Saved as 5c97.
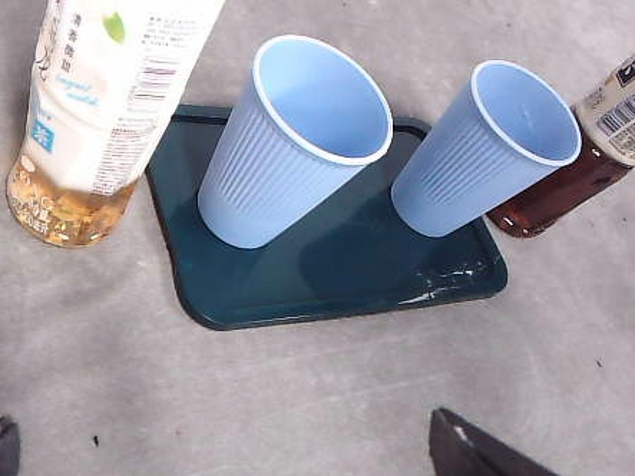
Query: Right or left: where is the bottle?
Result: Right.
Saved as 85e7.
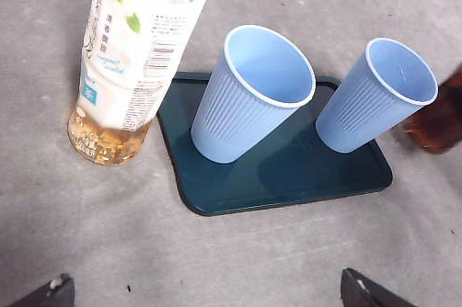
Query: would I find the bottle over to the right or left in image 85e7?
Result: Left.
